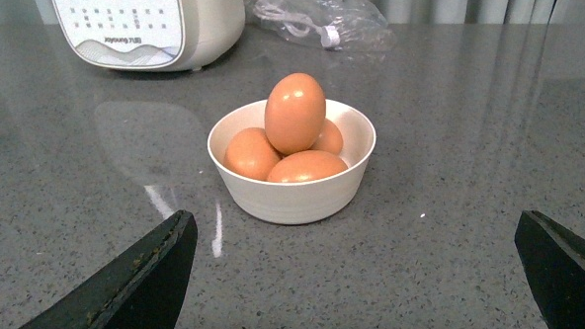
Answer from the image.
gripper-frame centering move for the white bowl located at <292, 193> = 0.02 metres left, 0.08 metres down
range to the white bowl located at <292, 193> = 0.24 metres
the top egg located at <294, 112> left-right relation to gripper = Left
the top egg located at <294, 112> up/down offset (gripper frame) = 0.05 metres down
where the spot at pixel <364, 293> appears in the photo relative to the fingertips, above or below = Below
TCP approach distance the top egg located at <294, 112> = 0.15 metres
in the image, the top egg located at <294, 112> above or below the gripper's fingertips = Above
